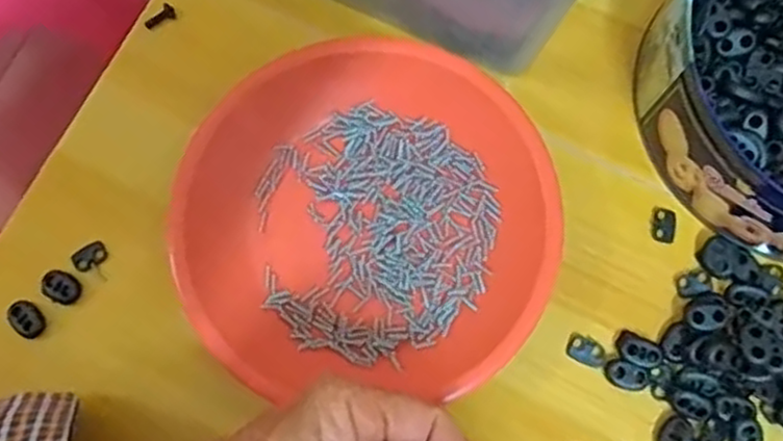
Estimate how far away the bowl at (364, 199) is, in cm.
37.6
